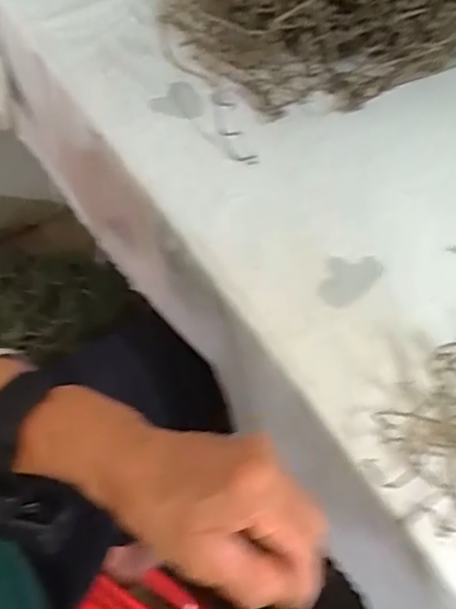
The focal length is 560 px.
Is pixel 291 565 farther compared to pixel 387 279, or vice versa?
pixel 387 279

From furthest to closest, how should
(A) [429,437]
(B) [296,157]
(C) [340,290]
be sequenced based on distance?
(B) [296,157] → (C) [340,290] → (A) [429,437]

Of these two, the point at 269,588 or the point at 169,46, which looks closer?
the point at 269,588

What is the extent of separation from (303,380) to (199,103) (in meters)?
0.272

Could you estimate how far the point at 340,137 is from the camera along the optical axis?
0.467 metres

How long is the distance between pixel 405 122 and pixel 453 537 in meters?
0.330

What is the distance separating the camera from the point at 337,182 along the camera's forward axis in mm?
439

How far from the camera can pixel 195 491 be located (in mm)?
253

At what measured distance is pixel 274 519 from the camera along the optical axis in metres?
0.253

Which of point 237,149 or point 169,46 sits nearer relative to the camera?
point 237,149

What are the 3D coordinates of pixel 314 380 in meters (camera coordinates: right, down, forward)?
(0.056, 0.049, 0.359)

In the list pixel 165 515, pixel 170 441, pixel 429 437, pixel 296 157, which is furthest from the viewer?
pixel 296 157

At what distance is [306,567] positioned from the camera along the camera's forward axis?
10.48 inches

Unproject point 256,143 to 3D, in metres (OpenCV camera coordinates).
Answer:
(0.025, -0.135, 0.465)

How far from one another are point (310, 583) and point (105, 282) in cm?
81.2

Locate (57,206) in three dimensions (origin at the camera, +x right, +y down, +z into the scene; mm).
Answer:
(-384, -221, 1271)

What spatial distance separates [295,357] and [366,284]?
81 millimetres

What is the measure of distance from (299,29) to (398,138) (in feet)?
0.395

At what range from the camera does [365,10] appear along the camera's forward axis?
0.458 m

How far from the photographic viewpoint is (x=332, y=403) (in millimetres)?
353

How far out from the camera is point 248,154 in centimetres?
45.7

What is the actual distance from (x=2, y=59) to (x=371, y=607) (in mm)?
667

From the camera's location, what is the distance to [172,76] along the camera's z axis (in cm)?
49.2
